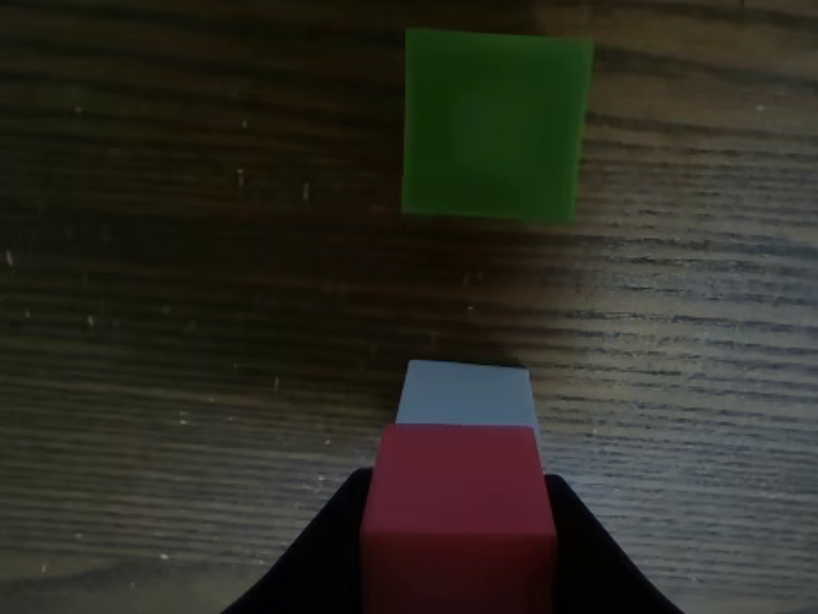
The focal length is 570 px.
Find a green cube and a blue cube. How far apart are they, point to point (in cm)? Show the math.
Green cube: at (496, 124), depth ≈ 8.2 cm
Blue cube: at (466, 397), depth ≈ 10.9 cm
Gap across the image ≈ 4.4 cm
Depth gap = 10.9 − 8.2 = 2.7 cm
Straight-line distance = √(gap across the image² + depth gap²) = √(4.4² + 2.7²) = 5.2 cm
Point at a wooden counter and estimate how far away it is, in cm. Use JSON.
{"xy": [111, 297], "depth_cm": 12.0}
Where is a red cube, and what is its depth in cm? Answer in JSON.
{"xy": [459, 516], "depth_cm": 7.7}
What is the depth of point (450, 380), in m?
0.115
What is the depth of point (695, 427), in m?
0.127
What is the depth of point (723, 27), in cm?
10.1
